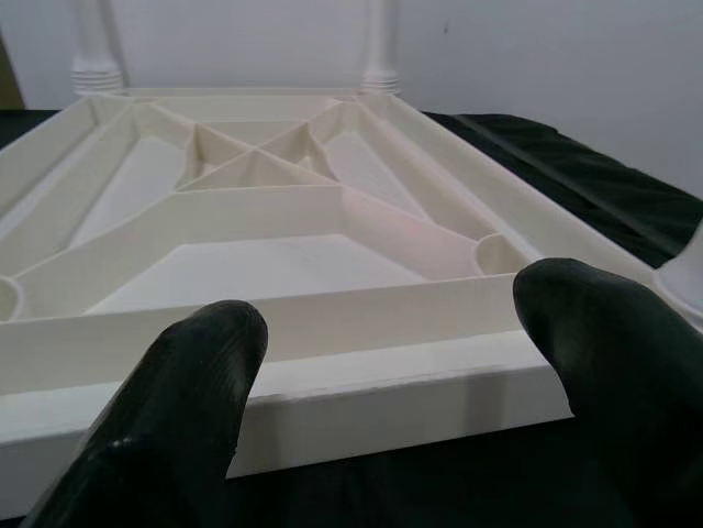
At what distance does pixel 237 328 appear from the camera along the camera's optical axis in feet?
0.28

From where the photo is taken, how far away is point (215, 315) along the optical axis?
8.6cm

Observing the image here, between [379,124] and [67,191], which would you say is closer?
[67,191]

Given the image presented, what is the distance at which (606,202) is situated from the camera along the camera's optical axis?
0.36 m

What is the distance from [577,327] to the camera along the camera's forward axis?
0.08 meters

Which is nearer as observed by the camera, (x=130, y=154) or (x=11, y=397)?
(x=11, y=397)

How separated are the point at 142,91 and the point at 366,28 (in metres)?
0.23

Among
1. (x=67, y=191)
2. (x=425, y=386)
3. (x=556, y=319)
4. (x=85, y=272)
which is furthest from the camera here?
(x=67, y=191)

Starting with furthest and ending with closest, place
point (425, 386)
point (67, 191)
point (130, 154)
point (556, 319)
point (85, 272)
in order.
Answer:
1. point (130, 154)
2. point (67, 191)
3. point (85, 272)
4. point (425, 386)
5. point (556, 319)

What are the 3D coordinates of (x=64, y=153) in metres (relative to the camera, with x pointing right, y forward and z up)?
(-0.236, 0.362, 0.086)

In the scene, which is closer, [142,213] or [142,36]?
[142,213]

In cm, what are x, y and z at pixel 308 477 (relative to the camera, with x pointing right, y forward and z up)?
(-1.4, 13.7, -6.7)

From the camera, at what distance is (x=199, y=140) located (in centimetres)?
36.0

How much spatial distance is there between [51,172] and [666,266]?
0.38m

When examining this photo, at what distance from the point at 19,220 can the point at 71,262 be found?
53mm

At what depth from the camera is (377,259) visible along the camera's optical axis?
0.24 m

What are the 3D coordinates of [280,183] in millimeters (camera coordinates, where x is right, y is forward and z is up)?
(-48, 298, 51)

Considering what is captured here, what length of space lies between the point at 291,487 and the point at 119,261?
0.435ft

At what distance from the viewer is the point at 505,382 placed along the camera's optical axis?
13.9cm

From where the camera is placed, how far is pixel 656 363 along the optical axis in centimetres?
6.3

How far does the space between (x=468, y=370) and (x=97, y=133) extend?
430mm

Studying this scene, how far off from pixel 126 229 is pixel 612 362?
20.5cm

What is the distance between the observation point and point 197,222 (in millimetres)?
242
